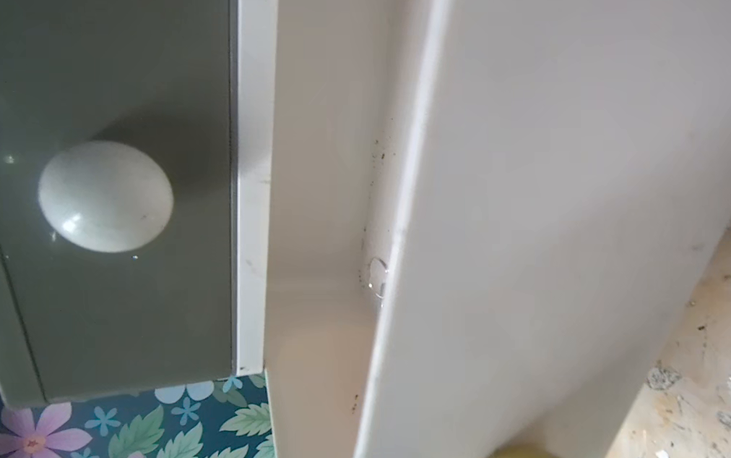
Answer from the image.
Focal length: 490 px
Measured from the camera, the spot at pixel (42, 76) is 16.0 centimeters away.
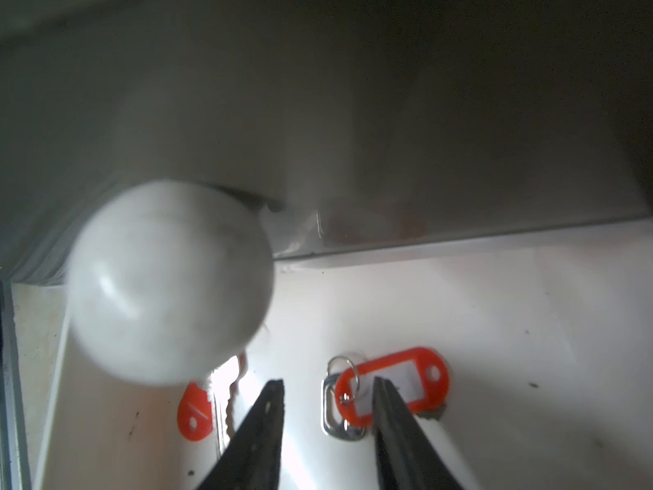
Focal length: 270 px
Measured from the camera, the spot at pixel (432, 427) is 11.7 centimeters away.
